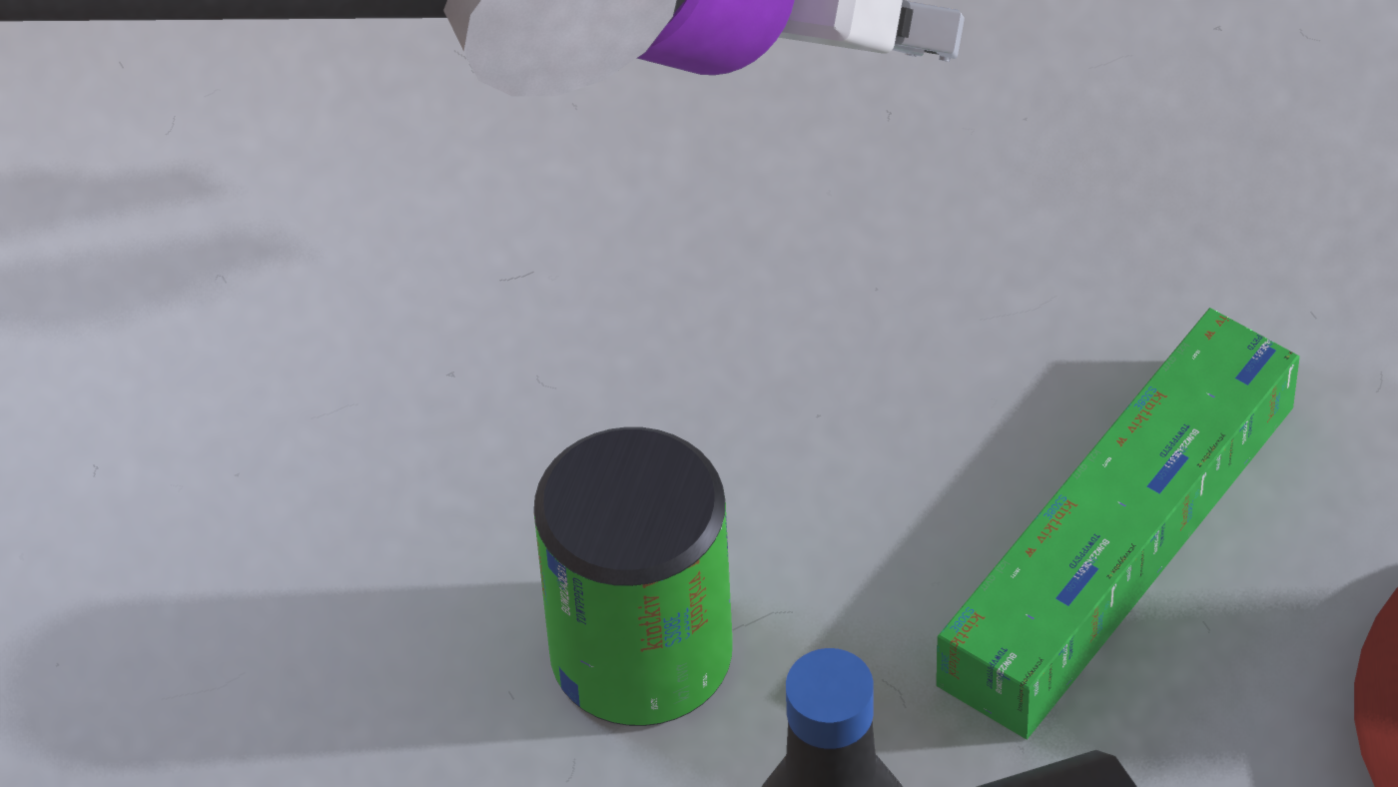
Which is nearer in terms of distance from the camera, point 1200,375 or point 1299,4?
point 1200,375

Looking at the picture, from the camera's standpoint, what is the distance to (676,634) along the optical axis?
68.53 inches

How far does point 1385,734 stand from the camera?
1.756 metres

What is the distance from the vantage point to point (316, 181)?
1.963 metres

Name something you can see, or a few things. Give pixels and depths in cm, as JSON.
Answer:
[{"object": "box", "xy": [1115, 523], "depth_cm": 179.6}]

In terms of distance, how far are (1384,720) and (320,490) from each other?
1.472 feet

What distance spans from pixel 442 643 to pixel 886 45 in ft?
1.003

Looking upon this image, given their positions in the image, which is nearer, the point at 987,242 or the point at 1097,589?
the point at 1097,589

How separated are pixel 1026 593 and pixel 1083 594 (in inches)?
0.90

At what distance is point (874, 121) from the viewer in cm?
197.2

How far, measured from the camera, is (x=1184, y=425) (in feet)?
5.981

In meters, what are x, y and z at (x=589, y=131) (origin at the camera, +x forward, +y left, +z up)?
(1.974, 0.048, 0.116)

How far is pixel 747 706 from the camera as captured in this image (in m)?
1.796

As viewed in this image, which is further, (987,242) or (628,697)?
(987,242)

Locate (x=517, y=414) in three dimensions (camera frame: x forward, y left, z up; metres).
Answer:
(1.885, 0.076, -0.009)

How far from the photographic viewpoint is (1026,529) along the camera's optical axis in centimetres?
179.6

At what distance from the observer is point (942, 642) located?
1.769m
